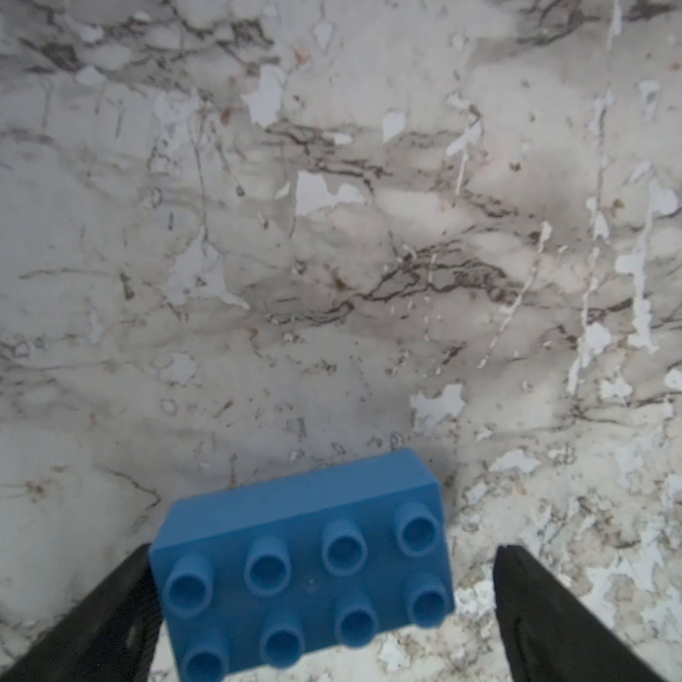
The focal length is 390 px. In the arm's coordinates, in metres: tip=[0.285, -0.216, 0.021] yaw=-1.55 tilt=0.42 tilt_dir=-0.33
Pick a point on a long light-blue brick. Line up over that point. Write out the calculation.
Long light-blue brick: pixel (307, 563)
Spot straight below the gripper: (325, 561)
Offset right in the picture ≈ -0.006 m
Offset up in the picture ≈ 0.008 m
Picture right, in the arm's axes = (cos(yaw), sin(yaw)) = (cos(-1.55), sin(-1.55)) = (0.021, -1.000)
Picture up, in the arm's axes = (-sin(yaw), cos(yaw)) = (1.000, 0.021)
Move = offset right × picture right + offset up × picture up = -0.006 × (0.021, -1.000) + 0.008 × (1.000, 0.021) = (0.008, 0.006) m
New position = tip + move = (0.285, -0.216) + (0.008, 0.006) = (0.293, -0.210) m
Distance to move = √(0.008² + 0.006²) = 0.010 m
Lined up before moving (within 0.02 m)? 0.010 < 0.02, so yes
